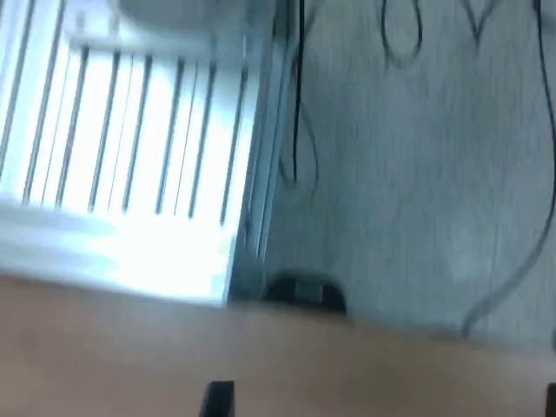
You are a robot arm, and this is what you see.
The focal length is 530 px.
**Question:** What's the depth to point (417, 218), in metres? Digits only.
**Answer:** 1.333

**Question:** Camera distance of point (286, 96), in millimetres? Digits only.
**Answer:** 1228

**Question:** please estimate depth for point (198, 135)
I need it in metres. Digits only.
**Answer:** 0.510

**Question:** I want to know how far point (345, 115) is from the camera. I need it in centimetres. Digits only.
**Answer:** 138.0

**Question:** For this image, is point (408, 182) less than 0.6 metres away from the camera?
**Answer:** No.

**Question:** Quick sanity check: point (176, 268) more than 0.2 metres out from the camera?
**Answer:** Yes.

